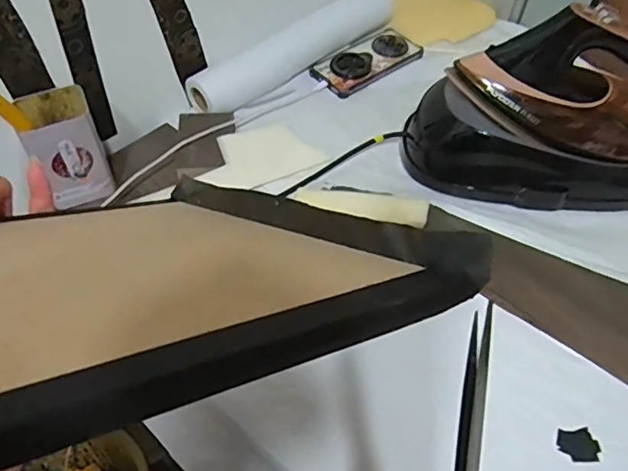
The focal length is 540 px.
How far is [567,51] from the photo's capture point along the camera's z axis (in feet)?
1.804

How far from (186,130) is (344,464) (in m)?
0.418

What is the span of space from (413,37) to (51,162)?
1.880 feet

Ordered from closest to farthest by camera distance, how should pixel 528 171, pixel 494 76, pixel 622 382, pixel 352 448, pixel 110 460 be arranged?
pixel 352 448 < pixel 622 382 < pixel 494 76 < pixel 528 171 < pixel 110 460

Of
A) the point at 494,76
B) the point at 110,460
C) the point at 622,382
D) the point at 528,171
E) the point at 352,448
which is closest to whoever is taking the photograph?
the point at 352,448

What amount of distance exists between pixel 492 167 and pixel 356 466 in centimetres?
38.4

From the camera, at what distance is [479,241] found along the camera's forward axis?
0.185m

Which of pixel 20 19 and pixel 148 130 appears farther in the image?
pixel 148 130

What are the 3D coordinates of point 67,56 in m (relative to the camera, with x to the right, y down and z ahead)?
(-0.264, -0.191, 0.578)

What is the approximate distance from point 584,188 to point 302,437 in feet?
1.426

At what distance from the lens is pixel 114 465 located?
39.95 inches

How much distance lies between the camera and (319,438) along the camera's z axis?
0.462 m

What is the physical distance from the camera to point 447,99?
24.27 inches

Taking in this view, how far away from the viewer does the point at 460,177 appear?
64.6 centimetres

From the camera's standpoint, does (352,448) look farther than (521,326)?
No

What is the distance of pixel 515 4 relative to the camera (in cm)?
84.1

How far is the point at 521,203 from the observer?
629mm

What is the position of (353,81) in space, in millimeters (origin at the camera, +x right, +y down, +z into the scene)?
(55, -217, 761)

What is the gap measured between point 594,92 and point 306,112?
0.349 meters

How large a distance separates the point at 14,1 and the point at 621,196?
2.229 ft

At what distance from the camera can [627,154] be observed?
61.8 cm

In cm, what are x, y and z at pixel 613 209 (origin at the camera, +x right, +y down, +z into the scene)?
(34.8, -3.0, 62.8)

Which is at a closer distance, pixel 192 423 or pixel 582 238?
pixel 192 423
